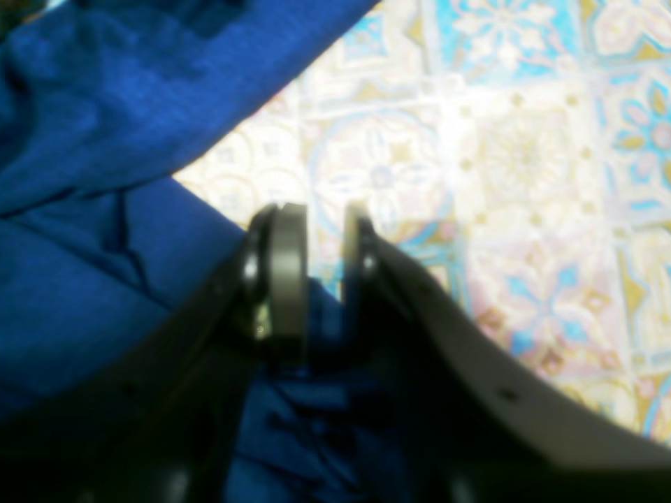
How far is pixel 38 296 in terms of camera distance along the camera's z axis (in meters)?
0.195

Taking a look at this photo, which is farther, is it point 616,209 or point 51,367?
point 616,209

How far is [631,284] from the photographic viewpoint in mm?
233

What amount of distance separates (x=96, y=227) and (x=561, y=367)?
0.274m

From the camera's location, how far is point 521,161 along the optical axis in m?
0.233

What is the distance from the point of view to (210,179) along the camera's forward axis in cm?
21.9

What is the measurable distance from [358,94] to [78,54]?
0.507 feet

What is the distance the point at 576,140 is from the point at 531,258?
0.077 m

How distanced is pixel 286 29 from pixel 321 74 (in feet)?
0.099

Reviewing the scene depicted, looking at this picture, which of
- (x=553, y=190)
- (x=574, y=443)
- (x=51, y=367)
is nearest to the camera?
(x=574, y=443)

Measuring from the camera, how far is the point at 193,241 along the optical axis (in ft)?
0.698

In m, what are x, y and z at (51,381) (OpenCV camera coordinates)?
(-0.147, 0.067, 0.190)

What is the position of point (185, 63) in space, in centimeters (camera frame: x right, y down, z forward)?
(-8.2, -10.3, 20.5)

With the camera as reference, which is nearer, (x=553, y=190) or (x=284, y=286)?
(x=284, y=286)

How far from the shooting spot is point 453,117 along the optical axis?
0.762ft

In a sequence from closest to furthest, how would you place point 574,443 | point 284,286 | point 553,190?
point 574,443, point 284,286, point 553,190

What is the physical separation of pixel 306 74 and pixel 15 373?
22.7cm

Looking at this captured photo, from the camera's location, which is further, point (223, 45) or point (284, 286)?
point (223, 45)

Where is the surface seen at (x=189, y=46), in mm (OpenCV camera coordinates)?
(-80, -112, 205)

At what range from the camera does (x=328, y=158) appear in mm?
225

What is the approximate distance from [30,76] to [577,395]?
35.3cm

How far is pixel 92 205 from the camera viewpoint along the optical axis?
0.207 m

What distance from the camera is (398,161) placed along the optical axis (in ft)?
0.748
